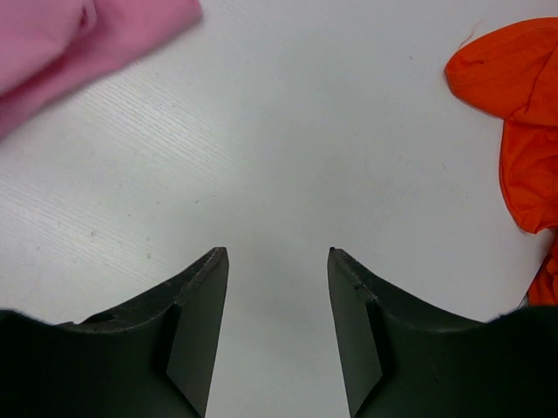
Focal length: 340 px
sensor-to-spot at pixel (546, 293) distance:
398mm.
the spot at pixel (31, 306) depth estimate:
304mm.
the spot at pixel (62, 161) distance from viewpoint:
301mm.
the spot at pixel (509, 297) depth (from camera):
405mm.
